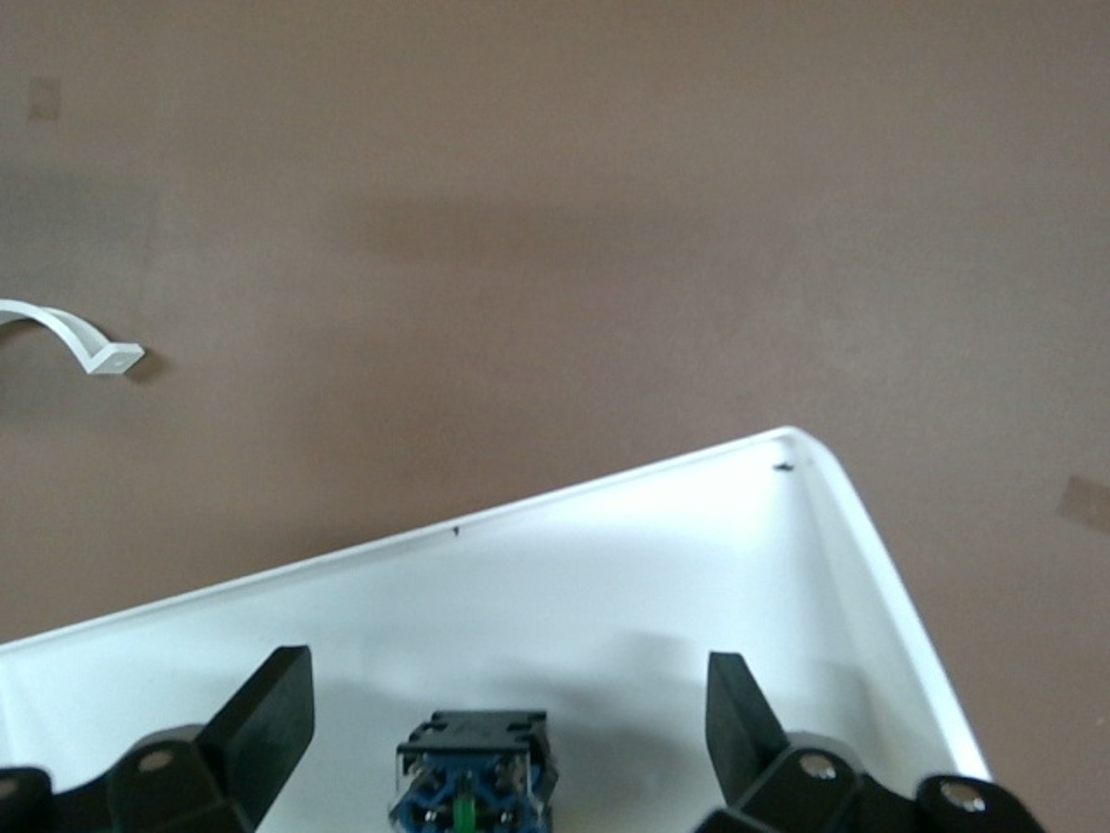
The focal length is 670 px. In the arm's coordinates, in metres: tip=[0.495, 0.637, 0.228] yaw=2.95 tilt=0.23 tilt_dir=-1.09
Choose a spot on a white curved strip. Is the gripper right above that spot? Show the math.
White curved strip: at (101, 356)
Where the gripper would land: (537, 631)
Offset right in the picture ≈ -0.314 m
Offset up in the picture ≈ 0.120 m
Picture right, in the arm's axes = (cos(yaw), sin(yaw)) = (cos(2.95), sin(2.95)) = (-0.982, 0.190)
Picture up, in the arm's axes = (-sin(yaw), cos(yaw)) = (-0.190, -0.982)
Move = offset right · picture right + offset up · picture up = -0.314 · (-0.982, 0.190) + 0.120 · (-0.190, -0.982) = (0.286, -0.177) m
Target = tip + move = (0.495, 0.637) + (0.286, -0.177) = (0.781, 0.460) m
Length of the move = √(0.286² + (-0.177)²) = 0.336 m
Lined up (within 0.02 m)? 0.336 ≥ 0.02, so no
